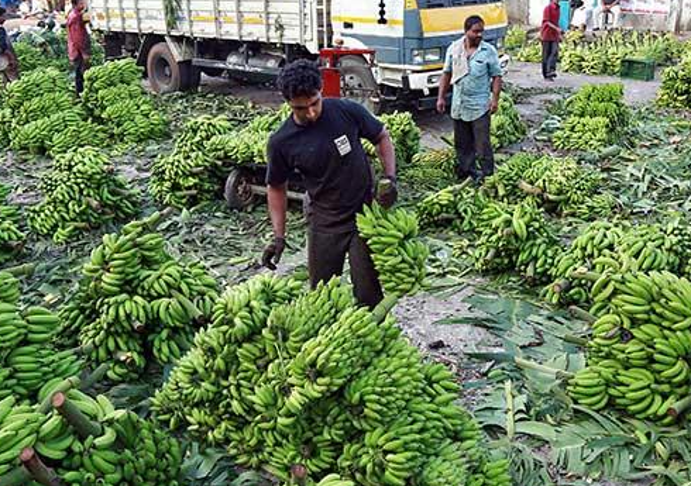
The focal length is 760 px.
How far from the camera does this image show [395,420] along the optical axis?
363cm

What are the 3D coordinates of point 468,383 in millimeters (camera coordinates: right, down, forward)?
(839, 958, 5160)

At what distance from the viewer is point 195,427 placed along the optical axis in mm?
4344

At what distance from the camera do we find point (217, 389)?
166 inches

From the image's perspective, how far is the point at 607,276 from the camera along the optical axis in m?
4.93

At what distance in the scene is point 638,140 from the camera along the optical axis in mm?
10702

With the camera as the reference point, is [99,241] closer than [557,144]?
Yes

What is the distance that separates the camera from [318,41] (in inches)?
481

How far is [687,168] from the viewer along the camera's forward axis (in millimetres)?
8818

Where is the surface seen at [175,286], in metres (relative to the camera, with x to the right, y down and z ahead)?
(-1.16, 0.30, 5.20)

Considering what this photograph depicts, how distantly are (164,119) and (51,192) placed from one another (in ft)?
14.2

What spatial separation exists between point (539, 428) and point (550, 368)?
24.7 inches

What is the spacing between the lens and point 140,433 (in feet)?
12.4

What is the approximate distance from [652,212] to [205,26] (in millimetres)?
9450

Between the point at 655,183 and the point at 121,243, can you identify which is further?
the point at 655,183

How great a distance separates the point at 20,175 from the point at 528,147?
712cm

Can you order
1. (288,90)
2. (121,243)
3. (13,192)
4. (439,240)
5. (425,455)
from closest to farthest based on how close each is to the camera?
(425,455) < (288,90) < (121,243) < (439,240) < (13,192)

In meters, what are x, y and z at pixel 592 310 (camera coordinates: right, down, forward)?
(1.68, 0.46, 5.12)

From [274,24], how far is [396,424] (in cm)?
1036

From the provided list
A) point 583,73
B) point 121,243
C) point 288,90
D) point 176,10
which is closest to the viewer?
point 288,90

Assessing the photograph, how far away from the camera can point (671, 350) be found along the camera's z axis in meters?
4.39

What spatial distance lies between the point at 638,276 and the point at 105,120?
936 centimetres

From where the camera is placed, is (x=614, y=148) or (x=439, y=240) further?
(x=614, y=148)
